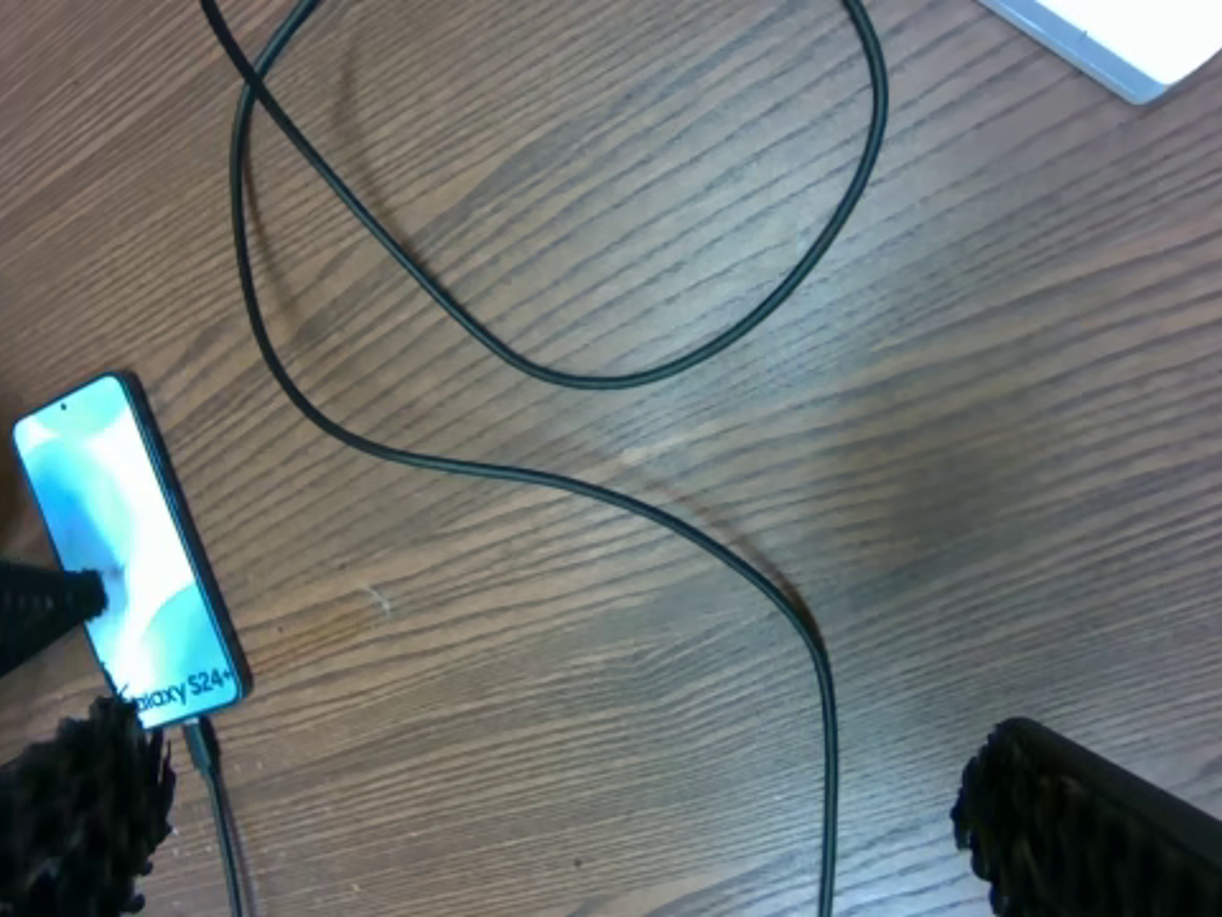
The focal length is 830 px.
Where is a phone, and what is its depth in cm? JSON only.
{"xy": [103, 485], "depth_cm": 37.2}
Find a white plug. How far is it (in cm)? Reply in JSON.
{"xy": [1139, 42], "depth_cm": 22.8}
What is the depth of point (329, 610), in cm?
35.5
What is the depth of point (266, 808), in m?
0.378
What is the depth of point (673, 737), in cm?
31.8
